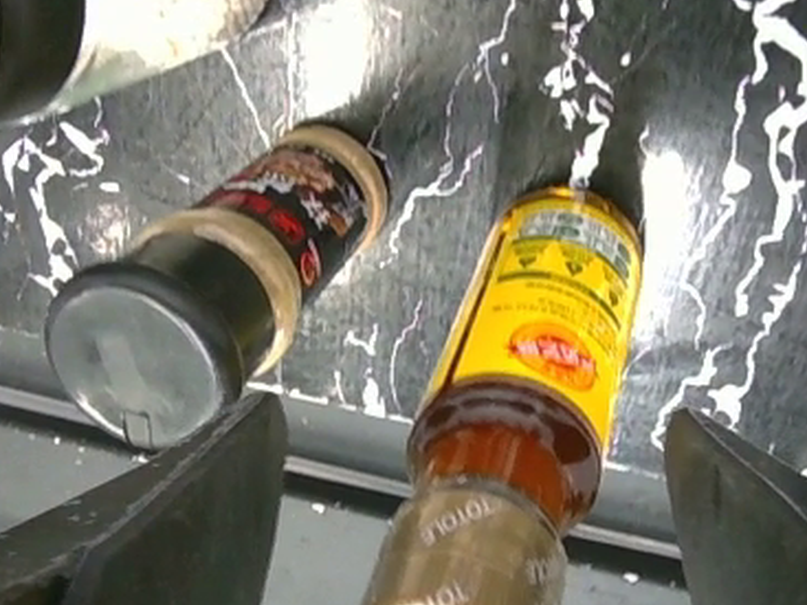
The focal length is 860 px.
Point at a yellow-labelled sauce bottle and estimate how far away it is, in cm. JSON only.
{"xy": [509, 436], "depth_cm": 14.5}
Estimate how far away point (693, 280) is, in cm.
24.6
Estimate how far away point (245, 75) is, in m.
0.25
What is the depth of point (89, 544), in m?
0.08
